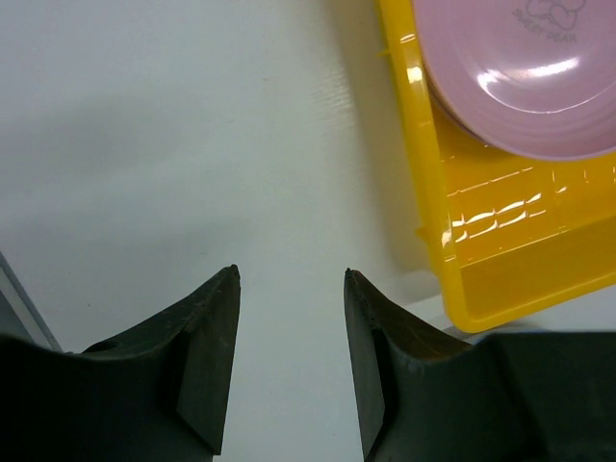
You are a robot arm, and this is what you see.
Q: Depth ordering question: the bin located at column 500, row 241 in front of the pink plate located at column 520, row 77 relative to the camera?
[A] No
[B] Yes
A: A
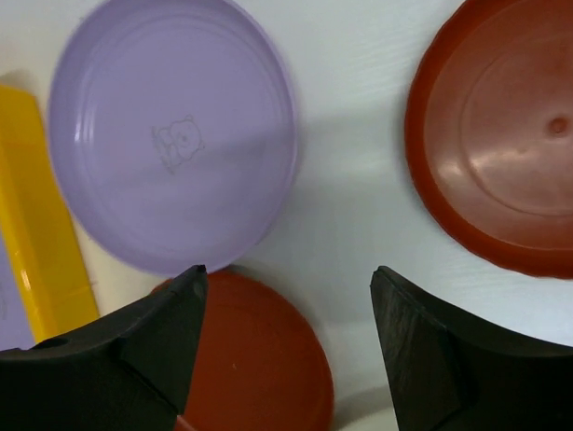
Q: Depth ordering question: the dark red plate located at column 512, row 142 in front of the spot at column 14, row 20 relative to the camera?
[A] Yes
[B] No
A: A
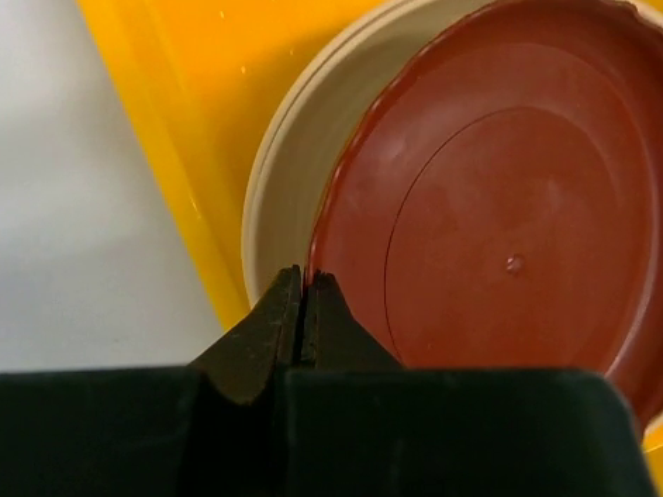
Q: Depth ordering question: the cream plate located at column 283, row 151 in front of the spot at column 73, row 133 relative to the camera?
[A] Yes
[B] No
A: A
